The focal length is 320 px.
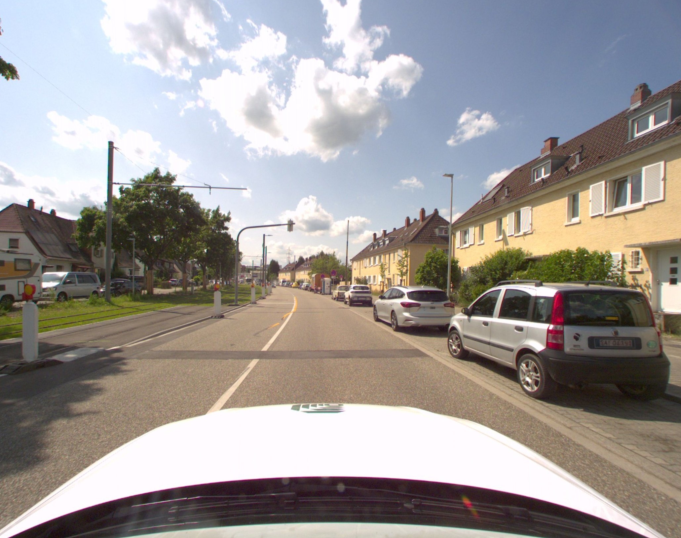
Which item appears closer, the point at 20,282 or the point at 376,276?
the point at 20,282

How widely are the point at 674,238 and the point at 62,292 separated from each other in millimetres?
28038

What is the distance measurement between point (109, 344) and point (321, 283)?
4151cm

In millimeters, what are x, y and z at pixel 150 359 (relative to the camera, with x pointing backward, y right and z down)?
(-6212, -3923, 1833)

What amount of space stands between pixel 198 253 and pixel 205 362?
39.6 m

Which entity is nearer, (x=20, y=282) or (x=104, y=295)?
(x=20, y=282)

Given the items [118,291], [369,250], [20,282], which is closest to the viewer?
[20,282]

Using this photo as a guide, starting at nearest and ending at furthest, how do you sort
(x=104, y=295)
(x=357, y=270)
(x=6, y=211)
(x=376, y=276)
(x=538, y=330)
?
(x=538, y=330) < (x=104, y=295) < (x=6, y=211) < (x=376, y=276) < (x=357, y=270)

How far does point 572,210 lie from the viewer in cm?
1585

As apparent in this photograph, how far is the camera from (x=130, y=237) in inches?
1029

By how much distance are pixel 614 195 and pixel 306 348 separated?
1408cm

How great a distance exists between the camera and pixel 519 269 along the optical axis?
17.5 meters

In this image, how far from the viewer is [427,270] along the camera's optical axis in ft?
82.7

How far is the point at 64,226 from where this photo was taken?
133ft

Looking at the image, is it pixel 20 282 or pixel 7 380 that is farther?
pixel 20 282

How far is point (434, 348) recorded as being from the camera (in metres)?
7.58

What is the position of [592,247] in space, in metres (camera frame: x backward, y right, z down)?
(-14.52, 10.48, -0.88)

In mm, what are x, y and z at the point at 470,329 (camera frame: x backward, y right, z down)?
(-6255, 2412, 1132)

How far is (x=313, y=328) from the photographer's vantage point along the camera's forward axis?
10875 millimetres

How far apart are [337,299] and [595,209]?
1868 cm

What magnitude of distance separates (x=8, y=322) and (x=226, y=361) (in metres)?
11.0

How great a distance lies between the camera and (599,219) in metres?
14.3

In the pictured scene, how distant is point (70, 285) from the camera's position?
18.4 m
